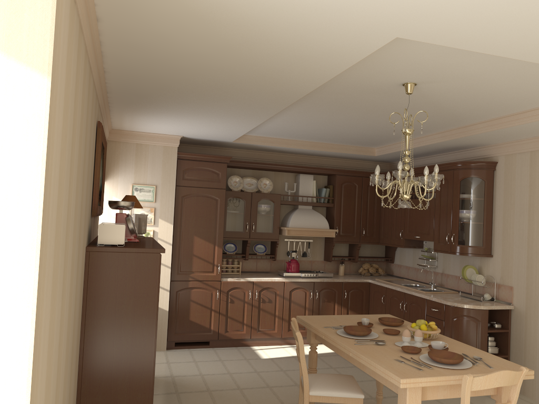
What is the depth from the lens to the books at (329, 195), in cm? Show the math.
Edges: (329, 185), (328, 203)
Physical span across the line of sight ≈ 25.4 cm
Apparent span = √((329 - 328)² + (203 - 185)²) = 18 px
Focal length ≈ 470 px
Depth = focal length · physical span / apparent span = 470 · 25.4 / 18 = 663.2 cm
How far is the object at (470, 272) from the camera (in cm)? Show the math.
Edges: (473, 266), (464, 279)
Physical span across the line of sight ≈ 17.2 cm
Apparent span = √((473 - 464)² + (279 - 266)²) = 16 px
Depth = focal length · physical span / apparent span = 470 · 17.2 / 16 = 505.2 cm
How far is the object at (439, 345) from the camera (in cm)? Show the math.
Edges: (430, 344), (448, 346)
Physical span across the line of sight ≈ 11.4 cm
Apparent span = √((448 - 430)² + (346 - 344)²) = 18 px
Depth = focal length · physical span / apparent span = 470 · 11.4 / 18 = 297.7 cm
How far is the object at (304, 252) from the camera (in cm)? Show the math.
Edges: (304, 241), (306, 257)
Physical span across the line of sight ≈ 22.6 cm
Apparent span = √((306 - 304)² + (257 - 241)²) = 16 px
Depth = focal length · physical span / apparent span = 470 · 22.6 / 16 = 663.9 cm
